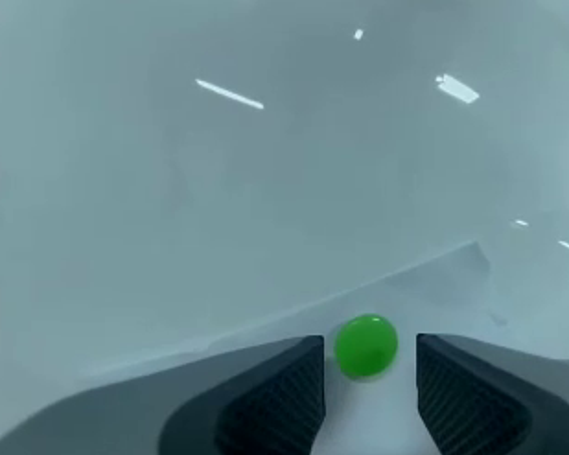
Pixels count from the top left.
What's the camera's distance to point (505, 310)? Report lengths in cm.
13.1
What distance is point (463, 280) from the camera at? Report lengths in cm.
12.9
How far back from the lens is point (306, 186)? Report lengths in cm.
12.4
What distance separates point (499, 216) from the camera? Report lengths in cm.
12.8
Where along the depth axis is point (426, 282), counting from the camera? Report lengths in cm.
12.8
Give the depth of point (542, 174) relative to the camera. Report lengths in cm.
12.8
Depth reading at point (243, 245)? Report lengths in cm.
12.4
